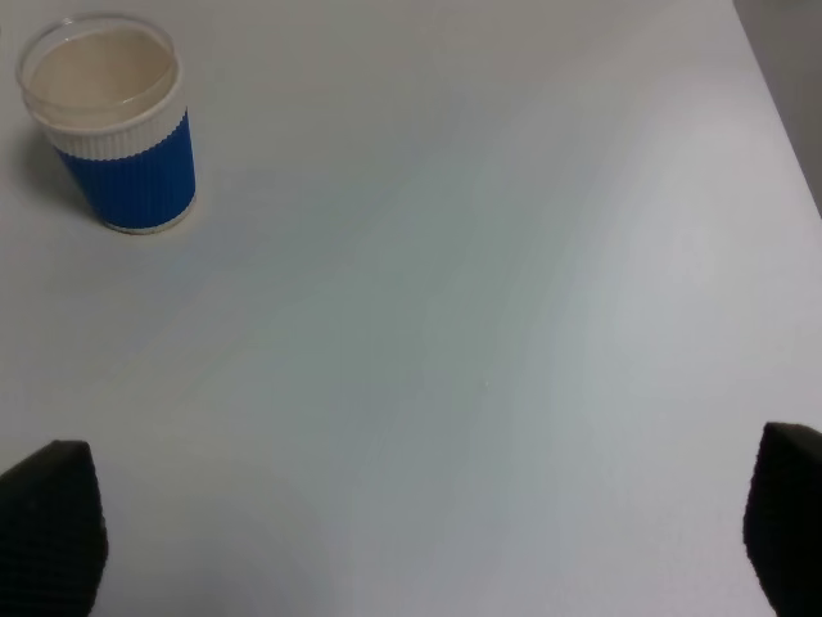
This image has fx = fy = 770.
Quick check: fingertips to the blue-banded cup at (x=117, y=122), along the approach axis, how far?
Approx. 270 millimetres.
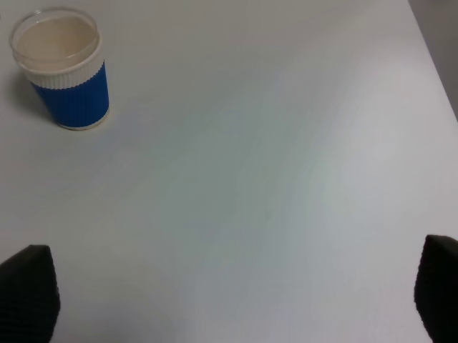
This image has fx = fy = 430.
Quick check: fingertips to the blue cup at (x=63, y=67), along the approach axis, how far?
Approx. 270 millimetres.
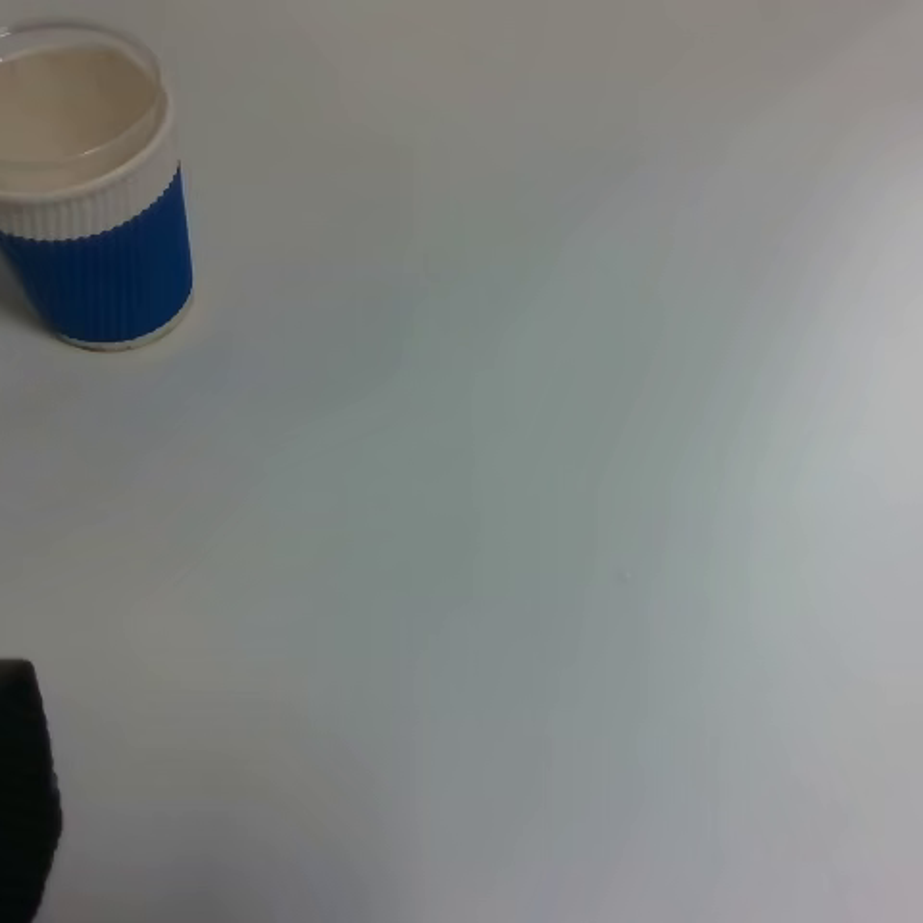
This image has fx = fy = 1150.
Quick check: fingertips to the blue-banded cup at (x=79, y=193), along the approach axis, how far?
Approx. 271 millimetres.
